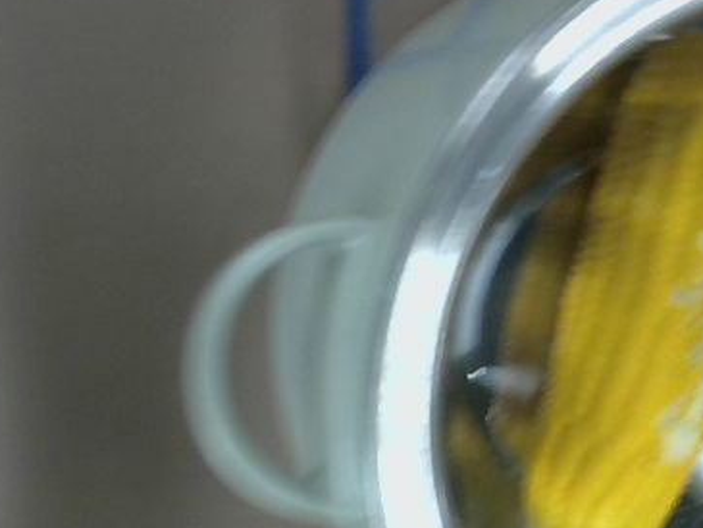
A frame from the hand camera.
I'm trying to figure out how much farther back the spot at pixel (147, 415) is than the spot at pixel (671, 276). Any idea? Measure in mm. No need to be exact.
97 millimetres.
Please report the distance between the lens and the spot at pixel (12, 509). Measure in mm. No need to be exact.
352 millimetres.
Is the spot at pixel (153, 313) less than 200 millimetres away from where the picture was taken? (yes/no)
No.
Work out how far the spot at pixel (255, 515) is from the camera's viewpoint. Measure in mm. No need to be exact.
370 millimetres.
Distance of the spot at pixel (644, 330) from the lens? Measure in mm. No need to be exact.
260 millimetres.
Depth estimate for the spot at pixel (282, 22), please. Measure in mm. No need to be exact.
338 millimetres.
